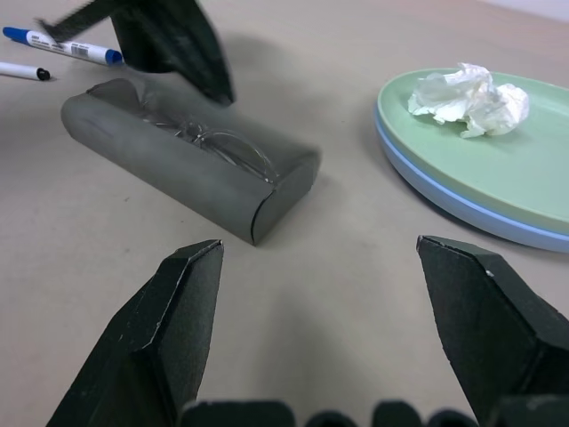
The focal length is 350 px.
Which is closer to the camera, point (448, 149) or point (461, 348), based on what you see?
point (461, 348)

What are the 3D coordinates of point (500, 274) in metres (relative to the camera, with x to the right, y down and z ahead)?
(0.045, 0.013, 0.071)

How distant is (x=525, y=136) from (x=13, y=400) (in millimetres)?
327

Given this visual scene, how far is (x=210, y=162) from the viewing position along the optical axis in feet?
0.564

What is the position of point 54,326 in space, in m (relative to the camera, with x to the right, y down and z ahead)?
(-0.091, 0.046, 0.140)

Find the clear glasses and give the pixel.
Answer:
(217, 142)

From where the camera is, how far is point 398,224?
0.193 metres

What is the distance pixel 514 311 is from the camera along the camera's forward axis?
0.209ft

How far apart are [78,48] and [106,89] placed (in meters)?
0.121

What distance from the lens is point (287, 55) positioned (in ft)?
1.126

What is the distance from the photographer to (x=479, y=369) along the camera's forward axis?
0.072 metres

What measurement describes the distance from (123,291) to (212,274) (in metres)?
0.077

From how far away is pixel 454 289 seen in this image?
82mm

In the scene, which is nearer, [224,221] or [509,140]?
[224,221]

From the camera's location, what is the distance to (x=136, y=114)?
0.207 metres

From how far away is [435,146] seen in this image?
0.239 metres

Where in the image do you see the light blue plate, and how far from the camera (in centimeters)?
(462, 205), 17.4 centimeters

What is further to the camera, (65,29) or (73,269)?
(65,29)

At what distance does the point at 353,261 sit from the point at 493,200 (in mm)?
71
